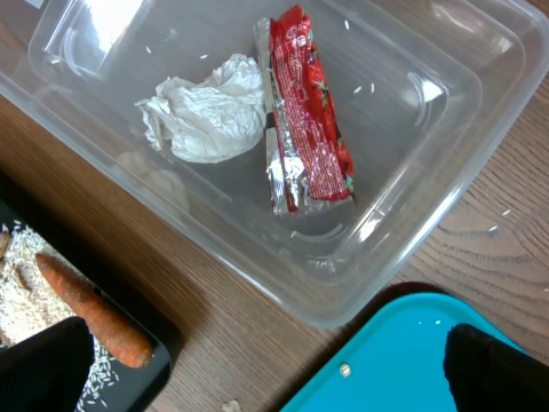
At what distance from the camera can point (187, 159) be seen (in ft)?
0.884

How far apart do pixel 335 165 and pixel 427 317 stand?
0.466 feet

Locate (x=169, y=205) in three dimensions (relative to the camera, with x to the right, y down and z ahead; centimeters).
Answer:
(-8.0, 0.0, 28.2)

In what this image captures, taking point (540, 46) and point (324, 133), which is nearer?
point (324, 133)

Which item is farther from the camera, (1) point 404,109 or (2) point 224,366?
(2) point 224,366

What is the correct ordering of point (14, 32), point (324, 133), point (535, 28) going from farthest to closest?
point (14, 32)
point (535, 28)
point (324, 133)

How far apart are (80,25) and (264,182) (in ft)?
0.671

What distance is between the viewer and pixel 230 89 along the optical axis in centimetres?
24.8

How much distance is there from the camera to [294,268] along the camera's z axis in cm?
29.3

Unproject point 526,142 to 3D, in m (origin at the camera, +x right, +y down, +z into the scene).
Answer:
(0.185, -0.047, 0.273)

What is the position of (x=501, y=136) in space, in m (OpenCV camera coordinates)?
(0.166, -0.051, 0.272)

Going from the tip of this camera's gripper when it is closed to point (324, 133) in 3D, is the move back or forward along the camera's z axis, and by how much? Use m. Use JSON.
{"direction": "forward", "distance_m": 0.143}

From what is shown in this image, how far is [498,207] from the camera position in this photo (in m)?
0.277

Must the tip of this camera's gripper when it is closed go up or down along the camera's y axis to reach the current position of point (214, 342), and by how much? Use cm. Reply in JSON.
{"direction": "down", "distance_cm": 8.0}

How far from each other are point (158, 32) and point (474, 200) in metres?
0.281

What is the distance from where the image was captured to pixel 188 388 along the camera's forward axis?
12.35 inches

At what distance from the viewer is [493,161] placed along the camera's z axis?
0.908 feet

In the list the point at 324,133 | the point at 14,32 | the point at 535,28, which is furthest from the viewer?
the point at 14,32

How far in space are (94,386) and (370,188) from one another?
28.9 centimetres

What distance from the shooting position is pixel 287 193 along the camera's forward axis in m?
0.245

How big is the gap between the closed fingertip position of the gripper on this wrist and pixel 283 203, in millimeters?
155

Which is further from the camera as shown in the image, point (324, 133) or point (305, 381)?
point (305, 381)

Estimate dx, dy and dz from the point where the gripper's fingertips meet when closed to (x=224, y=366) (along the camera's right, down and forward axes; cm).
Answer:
(-3.9, 10.0, 21.4)

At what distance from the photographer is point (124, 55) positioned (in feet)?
0.998

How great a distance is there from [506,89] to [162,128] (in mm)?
249

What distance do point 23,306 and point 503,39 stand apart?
0.439 metres

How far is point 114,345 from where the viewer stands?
28.8 centimetres
